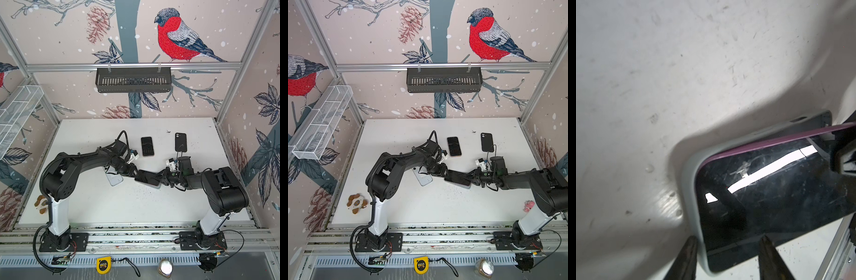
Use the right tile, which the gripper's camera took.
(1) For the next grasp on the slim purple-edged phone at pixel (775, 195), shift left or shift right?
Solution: right
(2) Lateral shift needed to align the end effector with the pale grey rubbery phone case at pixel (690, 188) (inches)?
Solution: 0.7 in to the left
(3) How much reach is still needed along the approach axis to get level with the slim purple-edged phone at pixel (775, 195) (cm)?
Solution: 2.7 cm
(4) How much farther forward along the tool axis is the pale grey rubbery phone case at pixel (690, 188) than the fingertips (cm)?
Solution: 0.7 cm
